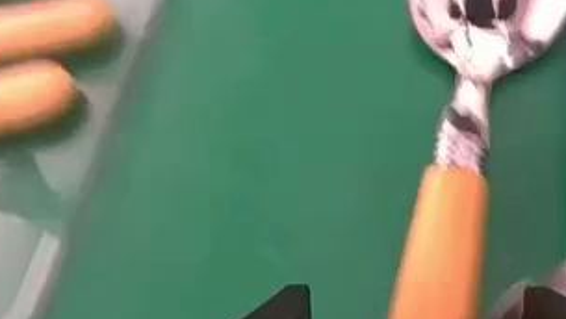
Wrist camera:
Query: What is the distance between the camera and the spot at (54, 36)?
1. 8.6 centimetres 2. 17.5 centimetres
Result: 2. 17.5 centimetres
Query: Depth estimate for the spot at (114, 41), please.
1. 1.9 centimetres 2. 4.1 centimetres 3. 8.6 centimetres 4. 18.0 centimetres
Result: 4. 18.0 centimetres
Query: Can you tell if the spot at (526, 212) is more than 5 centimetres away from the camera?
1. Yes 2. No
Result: 1. Yes
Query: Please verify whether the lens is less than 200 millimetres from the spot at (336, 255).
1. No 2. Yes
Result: 2. Yes
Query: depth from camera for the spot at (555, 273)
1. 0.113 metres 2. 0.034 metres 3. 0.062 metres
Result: 1. 0.113 metres
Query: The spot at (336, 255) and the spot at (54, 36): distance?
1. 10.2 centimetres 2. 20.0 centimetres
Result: 1. 10.2 centimetres
